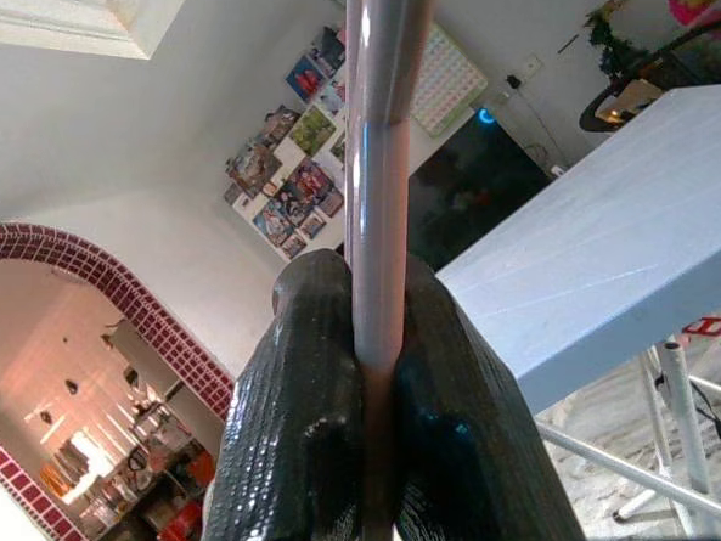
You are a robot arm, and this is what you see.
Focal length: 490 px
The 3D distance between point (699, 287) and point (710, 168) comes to 191 millimetres.
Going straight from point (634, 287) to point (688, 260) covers 48 millimetres.
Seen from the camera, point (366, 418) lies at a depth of 65 millimetres.
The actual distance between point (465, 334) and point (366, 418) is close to 17 millimetres.
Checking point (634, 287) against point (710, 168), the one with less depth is point (634, 287).
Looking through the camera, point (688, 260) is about 422 millimetres away.
